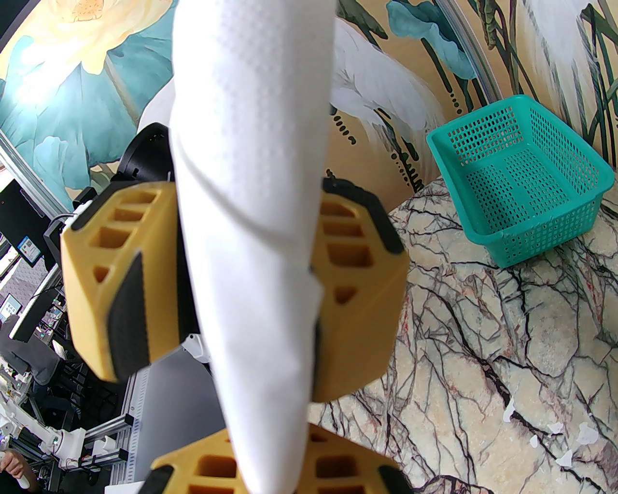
If I'm looking through this camera, how far away is the spot at pixel (x=87, y=419)? I need it in mm. Just the number. 2224
If I'm looking through this camera, how far away is the spot at pixel (x=24, y=153)? I need it in mm. Just the number. 557
If I'm looking through this camera, how far away is the spot at pixel (x=93, y=339)? I need it in mm. Just the number. 52
If I'm looking through this camera, how far away is the spot at pixel (x=355, y=16)? I need it in mm. Just the number. 510
If I'm looking through this camera, how far away is the spot at pixel (x=527, y=328)? I need it in mm. Just the number. 305
If I'm looking through this camera, how far away is the spot at pixel (x=439, y=461)? I need it in mm. Just the number. 271
Quick sanity check: the spot at pixel (x=359, y=363) more than 100 mm out from the camera? (yes/no) no
